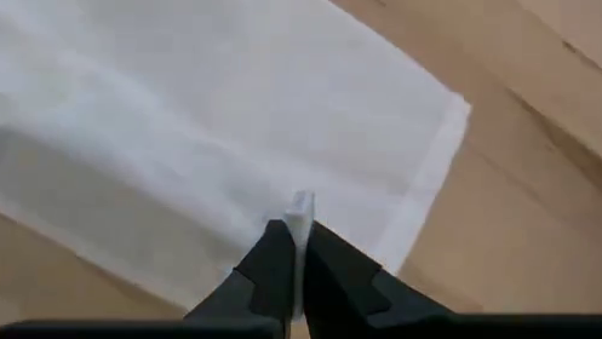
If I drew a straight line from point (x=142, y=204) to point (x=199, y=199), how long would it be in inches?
Approx. 1.6 inches.
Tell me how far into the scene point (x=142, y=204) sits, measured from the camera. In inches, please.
Approx. 10.4 inches.
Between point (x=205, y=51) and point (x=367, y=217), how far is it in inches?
Approx. 6.2 inches.
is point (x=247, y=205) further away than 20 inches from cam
No.
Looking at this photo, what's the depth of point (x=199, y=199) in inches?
Approx. 10.5 inches.
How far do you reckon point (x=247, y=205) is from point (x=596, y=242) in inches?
Approx. 9.7 inches.
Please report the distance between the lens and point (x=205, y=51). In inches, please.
Approx. 10.1 inches.
